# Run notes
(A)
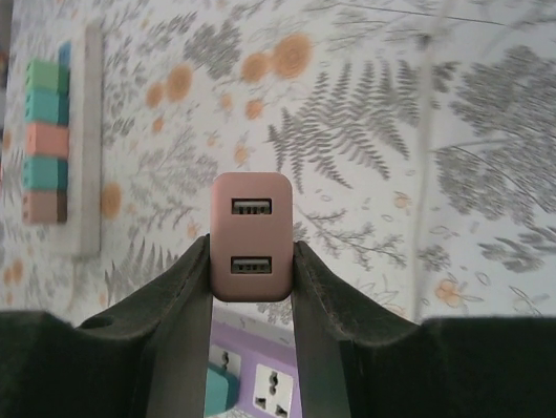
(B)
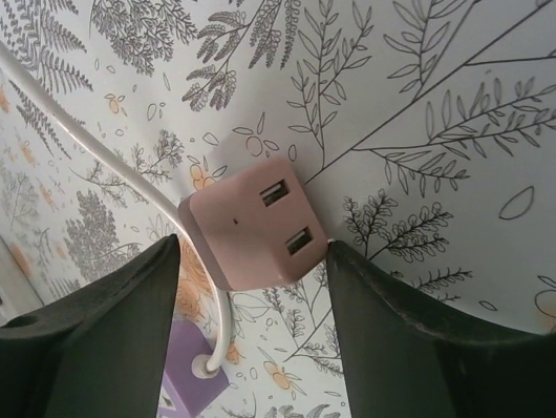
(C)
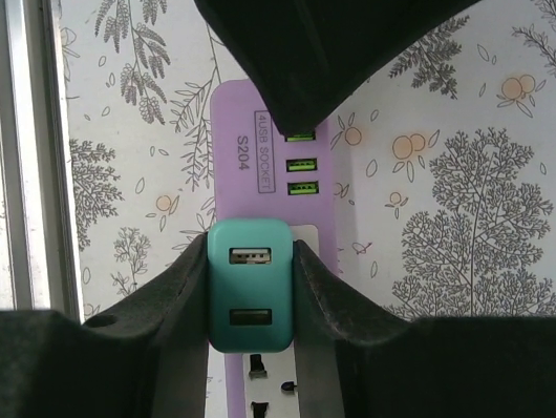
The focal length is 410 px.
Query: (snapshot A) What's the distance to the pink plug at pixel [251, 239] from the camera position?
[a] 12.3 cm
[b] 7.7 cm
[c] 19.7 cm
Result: [a] 12.3 cm
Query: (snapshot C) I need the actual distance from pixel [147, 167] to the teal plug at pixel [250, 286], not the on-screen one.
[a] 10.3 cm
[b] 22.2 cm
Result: [a] 10.3 cm
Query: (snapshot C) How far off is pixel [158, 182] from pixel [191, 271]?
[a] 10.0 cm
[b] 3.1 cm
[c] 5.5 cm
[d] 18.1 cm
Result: [a] 10.0 cm
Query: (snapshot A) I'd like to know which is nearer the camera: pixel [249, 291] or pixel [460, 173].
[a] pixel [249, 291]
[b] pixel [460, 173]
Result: [a] pixel [249, 291]
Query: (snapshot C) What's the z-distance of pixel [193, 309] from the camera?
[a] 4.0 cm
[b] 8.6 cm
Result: [b] 8.6 cm
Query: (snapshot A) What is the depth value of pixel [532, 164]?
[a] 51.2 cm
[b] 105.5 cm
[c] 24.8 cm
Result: [c] 24.8 cm
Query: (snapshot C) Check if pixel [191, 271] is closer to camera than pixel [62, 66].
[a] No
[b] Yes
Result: [b] Yes
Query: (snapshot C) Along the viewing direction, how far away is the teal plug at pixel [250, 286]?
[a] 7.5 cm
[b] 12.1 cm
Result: [b] 12.1 cm
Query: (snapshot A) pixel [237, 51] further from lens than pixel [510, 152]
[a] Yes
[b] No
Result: [a] Yes
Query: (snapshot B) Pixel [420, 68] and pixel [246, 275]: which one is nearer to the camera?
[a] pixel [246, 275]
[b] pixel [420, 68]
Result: [b] pixel [420, 68]
